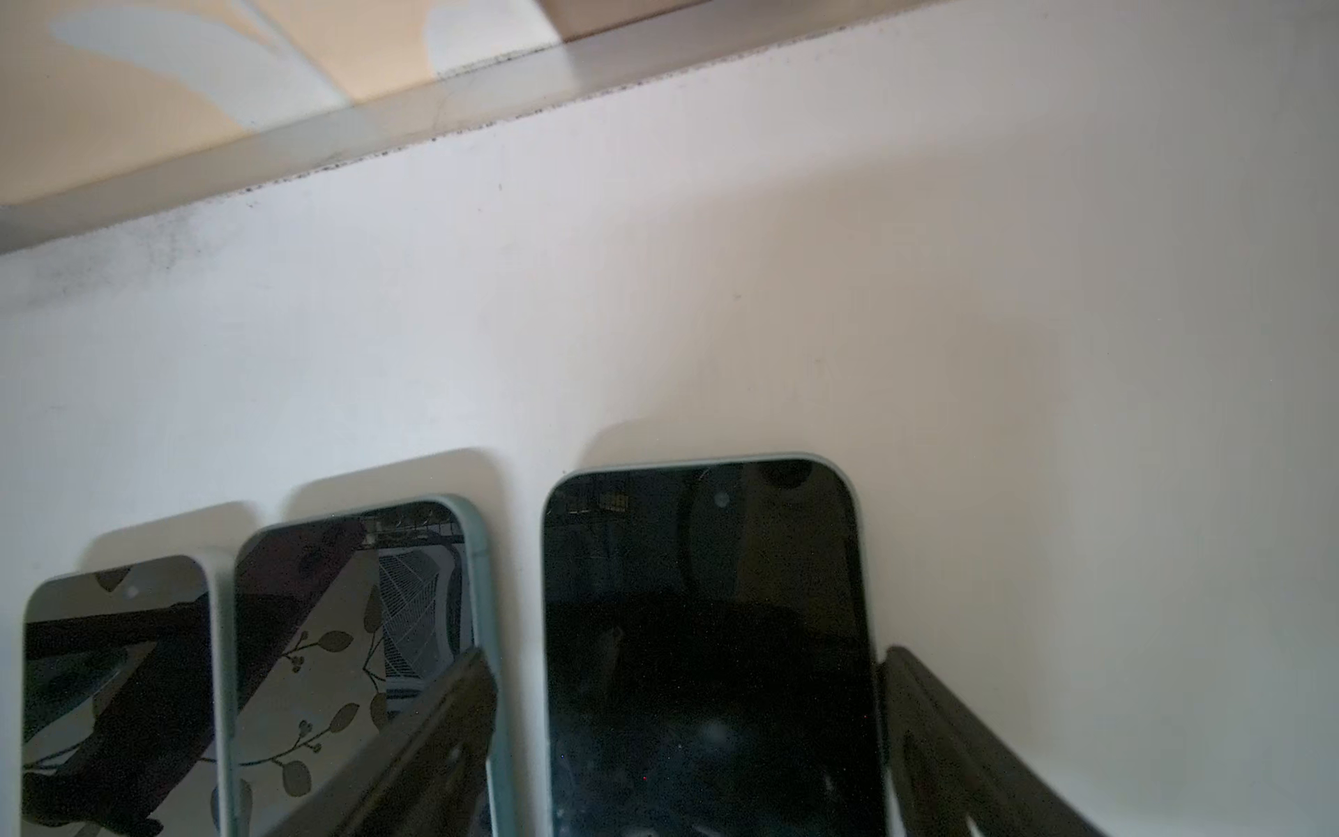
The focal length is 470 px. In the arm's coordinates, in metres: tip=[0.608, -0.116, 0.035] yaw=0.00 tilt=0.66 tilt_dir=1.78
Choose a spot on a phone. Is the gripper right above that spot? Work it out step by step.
Phone: pixel (708, 652)
Going straight down, the gripper lands at: (686, 662)
Offset right in the image ≈ 0.005 m
Offset up in the image ≈ 0.003 m
Image right, in the arm's axes = (cos(yaw), sin(yaw)) = (cos(0.00), sin(0.00)) = (1.000, 0.000)
Image up, in the arm's axes = (-sin(yaw), cos(yaw)) = (0.000, 1.000)
Move = offset right * image right + offset up * image up = 0.005 * (1.000, 0.000) + 0.003 * (0.000, 1.000) = (0.005, 0.003) m
Target = tip + move = (0.608, -0.116) + (0.005, 0.003) = (0.613, -0.113) m
Length of the move = sqrt(0.005^2 + 0.003^2) = 0.006 m
Lined up (within 0.02 m)? 0.006 < 0.02, so yes
